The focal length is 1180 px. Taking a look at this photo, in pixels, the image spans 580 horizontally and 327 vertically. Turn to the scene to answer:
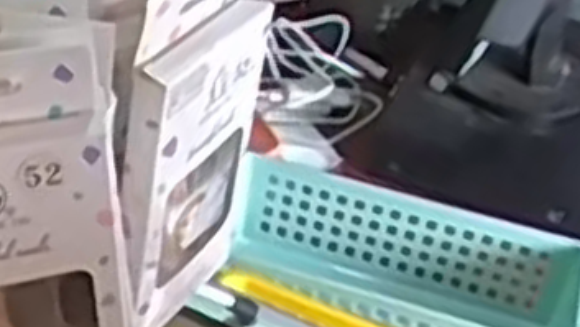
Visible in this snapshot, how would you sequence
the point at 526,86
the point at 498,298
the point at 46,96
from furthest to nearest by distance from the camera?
the point at 526,86 → the point at 498,298 → the point at 46,96

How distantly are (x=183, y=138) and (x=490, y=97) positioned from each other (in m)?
0.737

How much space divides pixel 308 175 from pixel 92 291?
1.965 feet

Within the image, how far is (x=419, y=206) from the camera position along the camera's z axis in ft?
3.066

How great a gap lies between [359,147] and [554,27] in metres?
0.219

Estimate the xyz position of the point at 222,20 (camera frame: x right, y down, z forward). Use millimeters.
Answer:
(-21, -45, 371)

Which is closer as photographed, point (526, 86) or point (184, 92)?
point (184, 92)

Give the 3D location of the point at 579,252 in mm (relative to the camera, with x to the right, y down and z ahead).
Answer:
(219, 67, 923)

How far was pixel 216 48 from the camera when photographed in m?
0.376

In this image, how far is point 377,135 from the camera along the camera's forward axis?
116.7 cm

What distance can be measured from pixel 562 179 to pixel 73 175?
910 mm

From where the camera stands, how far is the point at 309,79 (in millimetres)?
1128

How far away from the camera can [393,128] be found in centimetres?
114.6

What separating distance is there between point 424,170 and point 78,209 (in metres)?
0.848

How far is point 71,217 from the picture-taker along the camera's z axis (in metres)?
0.329

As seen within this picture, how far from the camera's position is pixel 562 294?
0.946m

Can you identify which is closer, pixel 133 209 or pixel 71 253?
pixel 71 253

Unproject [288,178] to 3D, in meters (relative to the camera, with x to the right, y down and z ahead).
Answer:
(-0.001, 0.012, 0.947)

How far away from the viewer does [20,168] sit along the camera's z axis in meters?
0.317

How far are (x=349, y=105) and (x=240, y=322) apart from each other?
62.3 cm

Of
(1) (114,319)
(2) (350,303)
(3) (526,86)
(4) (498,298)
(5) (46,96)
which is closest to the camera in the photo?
(5) (46,96)

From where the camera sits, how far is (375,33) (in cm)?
130.2

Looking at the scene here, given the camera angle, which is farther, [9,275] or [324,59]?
[324,59]
